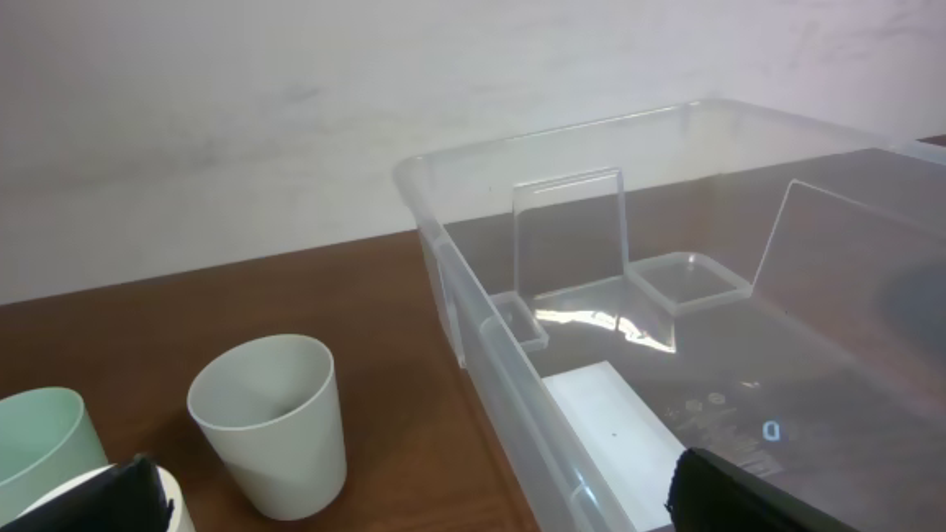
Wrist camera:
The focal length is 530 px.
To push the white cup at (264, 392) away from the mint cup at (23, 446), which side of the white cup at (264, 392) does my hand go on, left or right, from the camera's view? left
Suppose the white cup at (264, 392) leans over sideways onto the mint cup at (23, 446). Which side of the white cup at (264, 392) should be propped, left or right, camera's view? left
